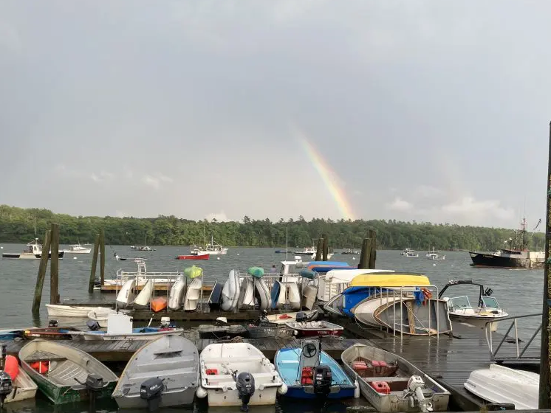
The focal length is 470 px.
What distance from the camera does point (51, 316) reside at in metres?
20.6

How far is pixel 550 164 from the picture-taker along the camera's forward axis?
203 inches

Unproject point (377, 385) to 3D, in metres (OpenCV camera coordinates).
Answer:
(2.09, 3.69, 9.32)

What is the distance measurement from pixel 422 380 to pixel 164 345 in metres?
5.92

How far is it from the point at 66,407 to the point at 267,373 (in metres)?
4.37

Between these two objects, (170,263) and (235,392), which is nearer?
(235,392)

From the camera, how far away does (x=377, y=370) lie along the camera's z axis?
10774 millimetres

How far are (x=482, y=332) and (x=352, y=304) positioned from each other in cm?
496

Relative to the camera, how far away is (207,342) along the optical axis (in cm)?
1388

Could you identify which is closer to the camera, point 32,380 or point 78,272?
point 32,380

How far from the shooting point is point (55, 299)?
2351 cm

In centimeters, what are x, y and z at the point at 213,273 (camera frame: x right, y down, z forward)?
(-747, 823, 5628)

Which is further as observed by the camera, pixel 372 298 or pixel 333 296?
pixel 333 296

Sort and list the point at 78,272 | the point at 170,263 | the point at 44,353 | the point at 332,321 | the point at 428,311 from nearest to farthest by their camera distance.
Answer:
the point at 44,353
the point at 428,311
the point at 332,321
the point at 78,272
the point at 170,263

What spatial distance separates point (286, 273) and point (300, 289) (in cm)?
245

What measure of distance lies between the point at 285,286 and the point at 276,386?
14.1 meters

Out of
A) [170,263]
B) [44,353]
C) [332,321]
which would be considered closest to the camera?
[44,353]

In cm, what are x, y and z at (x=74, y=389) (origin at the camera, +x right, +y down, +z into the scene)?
(-427, 390, 995)

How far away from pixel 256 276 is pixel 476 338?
10.7m

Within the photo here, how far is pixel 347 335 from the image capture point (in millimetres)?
17591

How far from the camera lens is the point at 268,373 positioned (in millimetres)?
9664

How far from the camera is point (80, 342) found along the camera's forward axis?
1427 centimetres

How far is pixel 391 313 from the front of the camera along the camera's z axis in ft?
52.5
